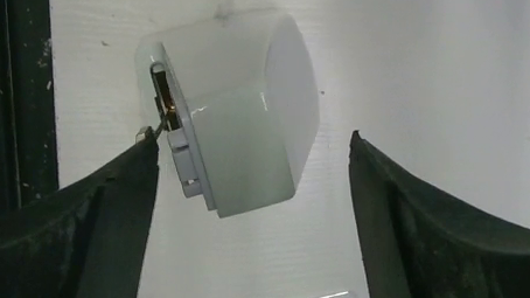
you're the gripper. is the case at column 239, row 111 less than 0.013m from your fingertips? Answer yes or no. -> no
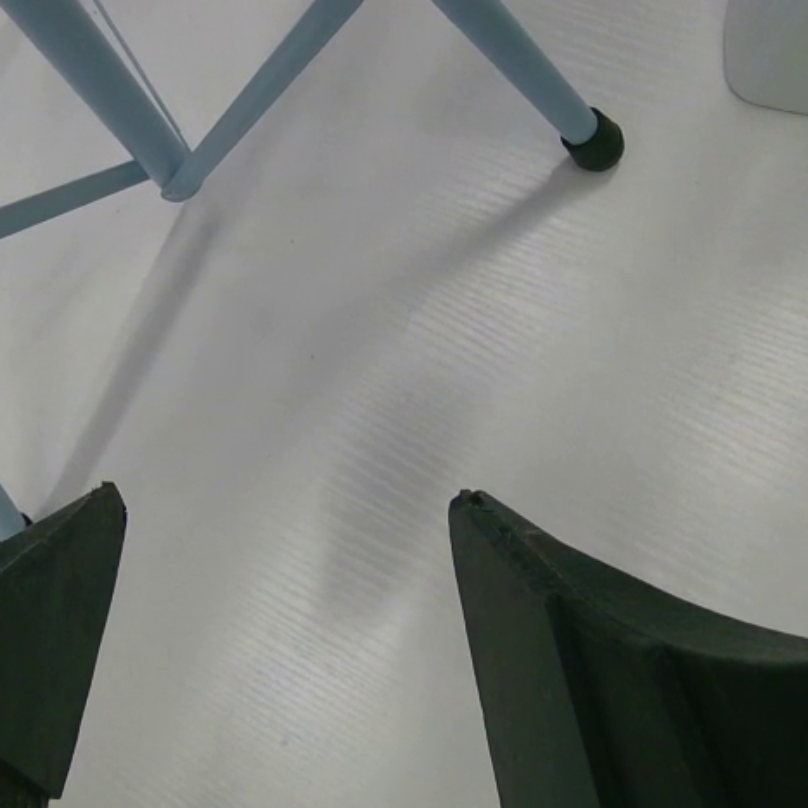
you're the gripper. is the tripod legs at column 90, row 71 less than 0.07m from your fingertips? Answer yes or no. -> no
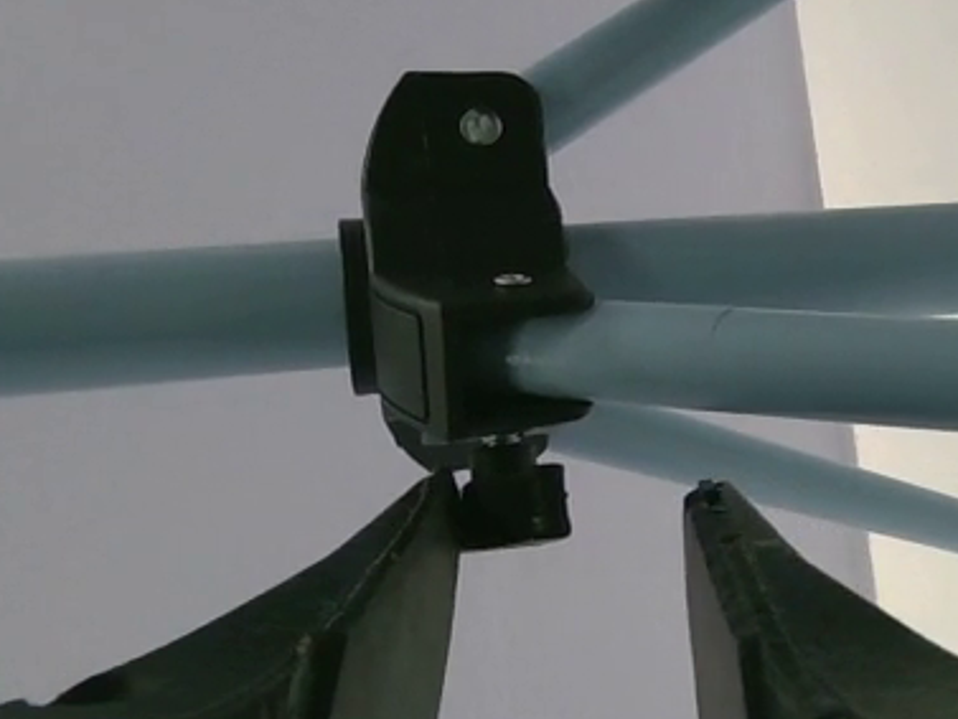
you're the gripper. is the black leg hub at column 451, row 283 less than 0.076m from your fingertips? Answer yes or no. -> yes
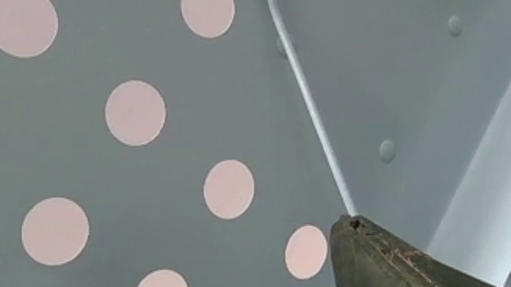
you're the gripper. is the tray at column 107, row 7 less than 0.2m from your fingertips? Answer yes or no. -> yes
